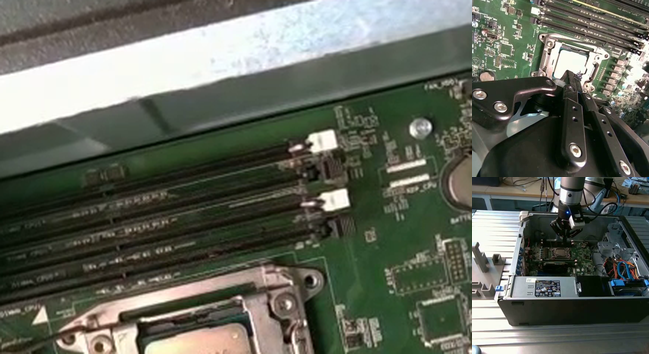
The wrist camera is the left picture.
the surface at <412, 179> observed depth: 0.221 m
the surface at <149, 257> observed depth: 0.215 m
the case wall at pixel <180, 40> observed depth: 0.070 m
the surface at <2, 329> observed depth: 0.214 m
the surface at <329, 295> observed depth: 0.219 m
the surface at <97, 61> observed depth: 0.070 m
